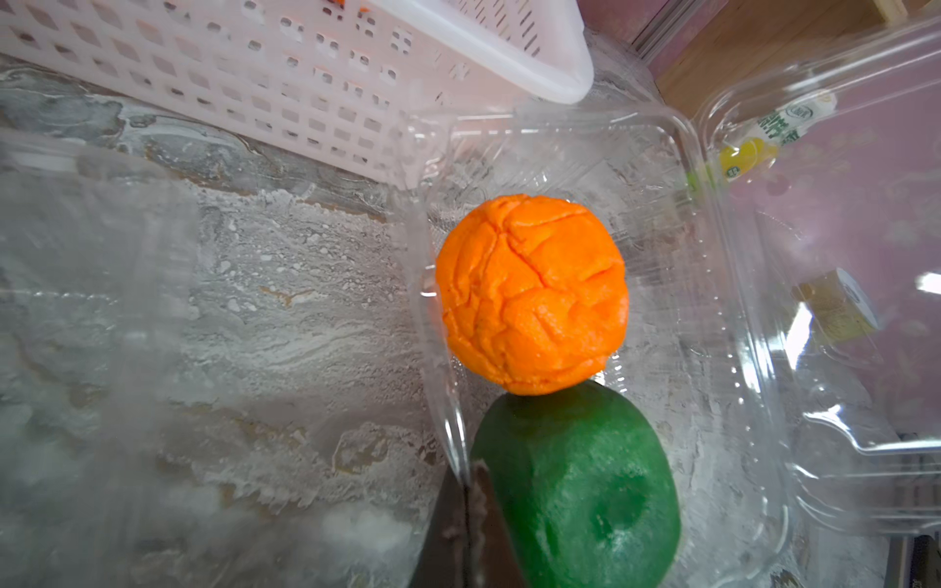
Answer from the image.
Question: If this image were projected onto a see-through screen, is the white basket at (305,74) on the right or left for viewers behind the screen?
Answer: right

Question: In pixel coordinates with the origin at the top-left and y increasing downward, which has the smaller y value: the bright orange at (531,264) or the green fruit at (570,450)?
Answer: the bright orange

